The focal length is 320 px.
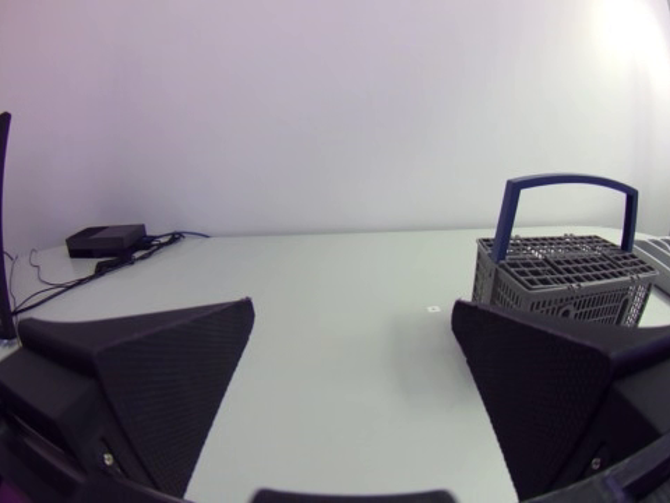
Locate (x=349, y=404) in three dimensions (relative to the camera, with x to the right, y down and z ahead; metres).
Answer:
(0.013, 0.154, 0.291)

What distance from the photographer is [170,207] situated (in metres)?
0.786

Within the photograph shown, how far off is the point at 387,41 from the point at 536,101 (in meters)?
0.448

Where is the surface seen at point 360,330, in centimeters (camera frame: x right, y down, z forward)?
(3.4, 10.6, 41.4)

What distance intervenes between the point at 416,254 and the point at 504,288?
360 millimetres

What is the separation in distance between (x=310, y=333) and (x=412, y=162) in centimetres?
51.9

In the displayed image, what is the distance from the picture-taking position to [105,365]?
44 mm

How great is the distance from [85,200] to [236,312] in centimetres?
103.9

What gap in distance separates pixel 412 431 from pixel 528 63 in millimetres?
899

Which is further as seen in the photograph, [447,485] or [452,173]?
[452,173]

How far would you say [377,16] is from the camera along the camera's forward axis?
0.606 meters

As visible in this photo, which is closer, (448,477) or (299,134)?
(448,477)

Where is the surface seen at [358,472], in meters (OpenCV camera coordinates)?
(0.016, 0.184, 0.215)

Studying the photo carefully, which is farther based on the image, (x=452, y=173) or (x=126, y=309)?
(x=452, y=173)

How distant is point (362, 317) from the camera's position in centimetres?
44.2

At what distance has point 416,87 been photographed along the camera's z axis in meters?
0.675

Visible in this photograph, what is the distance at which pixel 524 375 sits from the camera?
62 mm

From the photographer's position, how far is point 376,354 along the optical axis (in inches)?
14.35

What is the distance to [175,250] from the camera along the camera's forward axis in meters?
0.713

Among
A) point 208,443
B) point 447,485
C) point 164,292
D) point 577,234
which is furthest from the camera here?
point 577,234

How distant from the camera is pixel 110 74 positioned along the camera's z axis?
635 millimetres

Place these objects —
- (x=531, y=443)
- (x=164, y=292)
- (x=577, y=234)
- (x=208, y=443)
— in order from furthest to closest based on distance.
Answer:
1. (x=577, y=234)
2. (x=164, y=292)
3. (x=208, y=443)
4. (x=531, y=443)

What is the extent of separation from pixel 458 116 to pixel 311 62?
388mm
